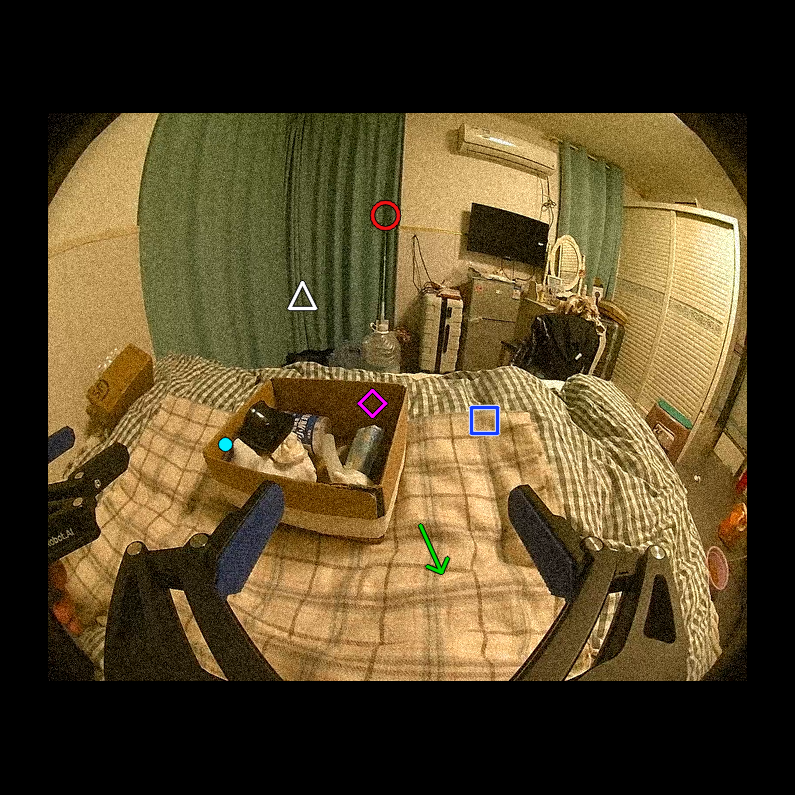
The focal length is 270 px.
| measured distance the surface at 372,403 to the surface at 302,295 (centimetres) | 212.5 |
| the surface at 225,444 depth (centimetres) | 29.0 |
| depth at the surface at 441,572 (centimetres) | 24.8 |
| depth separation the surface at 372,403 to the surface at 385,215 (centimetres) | 143.9 |
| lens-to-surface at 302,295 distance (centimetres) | 211.2 |
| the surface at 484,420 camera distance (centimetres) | 41.0 |
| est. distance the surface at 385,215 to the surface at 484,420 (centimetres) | 215.1 |
